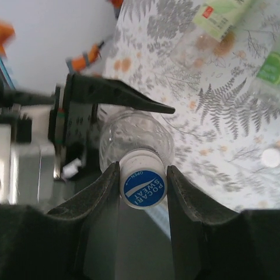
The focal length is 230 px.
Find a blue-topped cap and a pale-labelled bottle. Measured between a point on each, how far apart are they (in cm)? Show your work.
Blue-topped cap: at (143, 188), depth ~ 13.6 cm
Pale-labelled bottle: at (222, 15), depth ~ 35.8 cm
Difference in the image plane ~ 25.5 cm
Depth difference = 35.8 - 13.6 = 22.2 cm
Distance = sqrt(difference in the image plane**2 + depth difference**2) = sqrt(25.5**2 + 22.2**2) = 33.8 cm
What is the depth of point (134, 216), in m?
0.573
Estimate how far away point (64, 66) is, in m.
0.682
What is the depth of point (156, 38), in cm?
53.2
